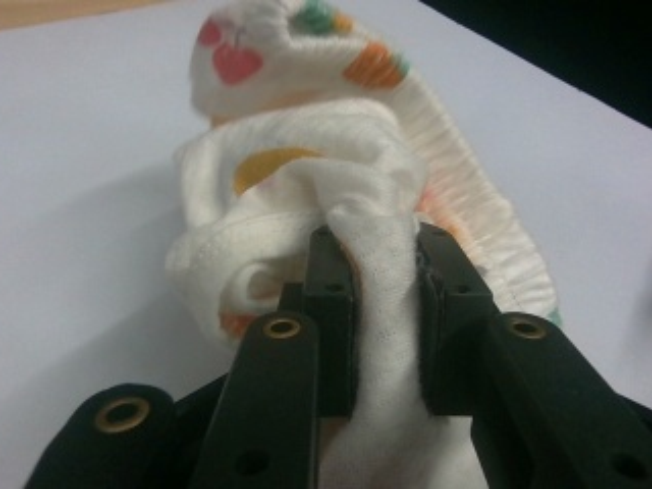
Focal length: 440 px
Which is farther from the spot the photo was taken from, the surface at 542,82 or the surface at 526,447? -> the surface at 542,82
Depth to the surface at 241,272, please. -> 9.7 centimeters
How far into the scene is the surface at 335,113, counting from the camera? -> 10.4 centimeters
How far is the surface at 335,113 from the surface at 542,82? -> 33.9 centimeters
